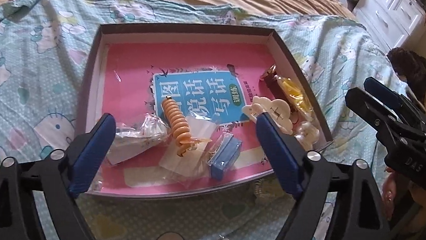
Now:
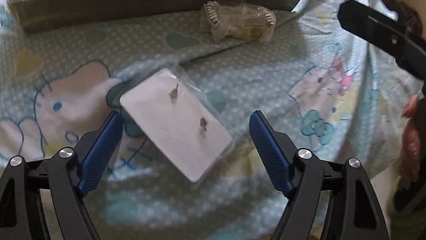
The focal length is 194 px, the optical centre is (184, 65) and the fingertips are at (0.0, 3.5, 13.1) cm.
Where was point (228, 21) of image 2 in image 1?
[268, 189]
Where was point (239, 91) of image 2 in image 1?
[267, 238]
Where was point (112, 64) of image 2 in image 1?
[187, 235]
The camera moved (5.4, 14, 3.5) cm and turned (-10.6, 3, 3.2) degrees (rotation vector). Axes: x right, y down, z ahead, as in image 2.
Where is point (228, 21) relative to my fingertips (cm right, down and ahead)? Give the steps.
Match in image 1: (268, 189)
Lens distortion: too large to triangulate
Depth by eye ≈ 15.7 cm
Right of the camera ≈ 3.7 cm
Down from the camera ≈ -3.7 cm
Offset = (right, down, depth) - fingertips = (3.7, -3.7, 15.7) - (0.0, 3.5, 13.1) = (3.7, -7.2, 2.6) cm
Between the fingers? no
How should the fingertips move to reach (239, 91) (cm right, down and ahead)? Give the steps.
Match in image 1: (267, 238)
Lens distortion: too large to triangulate
Depth by eye ≈ 13.7 cm
Right of the camera ≈ 4.1 cm
Down from the camera ≈ 1.9 cm
Offset = (right, down, depth) - fingertips = (4.1, 1.9, 13.7) - (0.0, 3.5, 13.1) = (4.1, -1.6, 0.6) cm
Between the fingers? maybe
